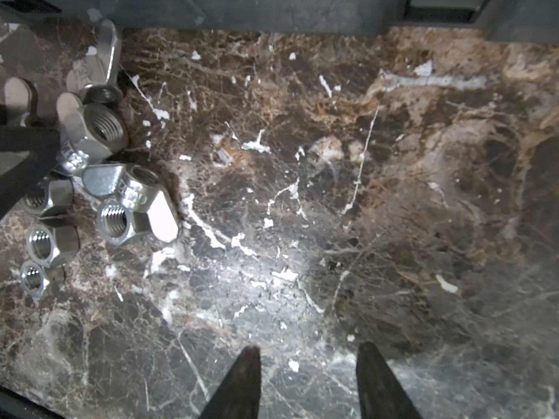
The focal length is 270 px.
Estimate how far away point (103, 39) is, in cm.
13.2
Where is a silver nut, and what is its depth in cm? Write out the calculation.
Location: (51, 239)
Edges: (46, 219), (57, 265)
Span in pixels = sqrt((57 - 46)^2 + (265 - 219)^2) = 47 px
Actual span ≈ 2.6 cm
Distance from the camera = focal length * actual span / span in pixels = 270 * 2.6 / 47 = 14.9 cm
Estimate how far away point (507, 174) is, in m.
0.11
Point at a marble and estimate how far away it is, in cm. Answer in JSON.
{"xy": [430, 191], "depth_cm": 11.6}
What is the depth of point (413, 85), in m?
0.11
